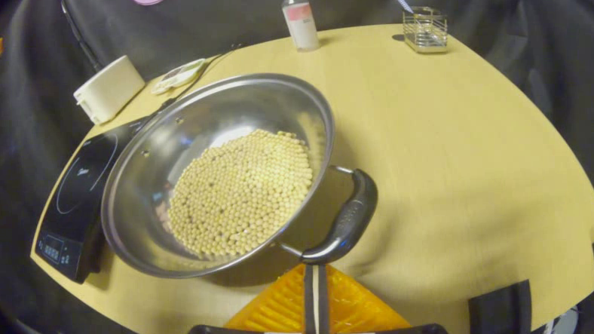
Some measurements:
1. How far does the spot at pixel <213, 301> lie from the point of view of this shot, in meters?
roughly 0.189 meters
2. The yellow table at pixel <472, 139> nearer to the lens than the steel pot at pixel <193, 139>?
yes
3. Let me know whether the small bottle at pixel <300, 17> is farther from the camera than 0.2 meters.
yes
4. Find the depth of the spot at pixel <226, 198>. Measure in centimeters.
roughly 26.1 centimeters
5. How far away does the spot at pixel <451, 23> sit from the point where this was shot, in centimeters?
roughly 49.3 centimeters
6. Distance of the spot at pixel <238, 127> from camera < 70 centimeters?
yes
